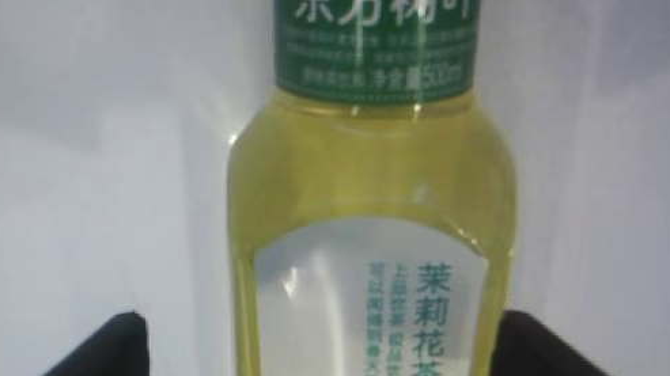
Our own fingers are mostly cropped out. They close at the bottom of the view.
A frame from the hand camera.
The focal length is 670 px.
[request] how far is the bottle at [370, 288] off the gripper centerline, left or right?
[reply] right 0.4 inches
[request] If the hand keeps moving straight where it points, how far until the fingertips are level with the bottle at [370, 288]?
[reply] 0.3 inches
